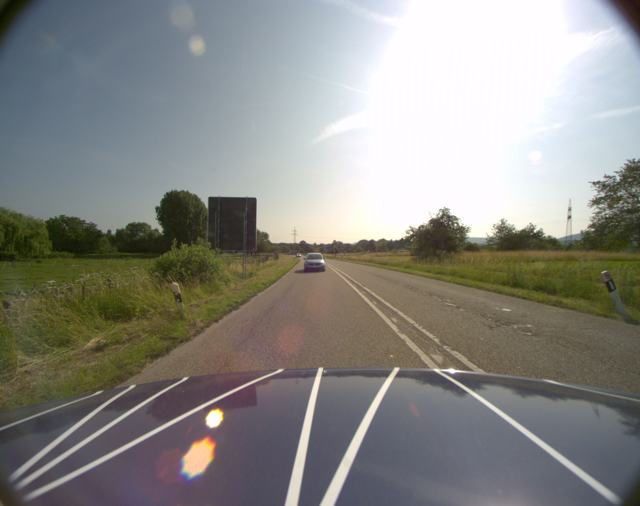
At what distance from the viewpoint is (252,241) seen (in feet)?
47.2

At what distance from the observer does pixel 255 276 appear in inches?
618

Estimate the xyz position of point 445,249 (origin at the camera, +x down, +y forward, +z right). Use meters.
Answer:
(-0.72, 28.74, 15.88)

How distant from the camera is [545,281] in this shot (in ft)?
27.0

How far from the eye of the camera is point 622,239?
31.1m

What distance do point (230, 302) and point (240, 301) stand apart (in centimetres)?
33

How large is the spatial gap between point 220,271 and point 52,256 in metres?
96.4

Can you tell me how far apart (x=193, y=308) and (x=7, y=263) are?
75164mm

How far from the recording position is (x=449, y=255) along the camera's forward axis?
85.0ft

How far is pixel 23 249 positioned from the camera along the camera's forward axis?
180ft

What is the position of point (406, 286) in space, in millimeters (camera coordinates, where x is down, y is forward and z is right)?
(1403, 10120, 3854)

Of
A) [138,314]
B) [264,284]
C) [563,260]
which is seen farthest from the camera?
[563,260]

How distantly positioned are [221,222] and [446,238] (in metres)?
26.3

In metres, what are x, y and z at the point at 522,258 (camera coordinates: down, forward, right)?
(0.25, 22.70, 20.32)

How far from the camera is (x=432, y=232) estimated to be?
30022 millimetres

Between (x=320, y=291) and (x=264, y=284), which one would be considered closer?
(x=320, y=291)

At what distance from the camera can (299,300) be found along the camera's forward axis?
319 inches

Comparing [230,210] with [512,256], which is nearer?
[230,210]

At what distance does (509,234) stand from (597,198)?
2135cm

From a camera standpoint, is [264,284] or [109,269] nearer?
[264,284]

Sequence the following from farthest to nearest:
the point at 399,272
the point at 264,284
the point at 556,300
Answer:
1. the point at 399,272
2. the point at 264,284
3. the point at 556,300

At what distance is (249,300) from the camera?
805cm

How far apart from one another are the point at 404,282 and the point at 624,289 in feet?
21.9
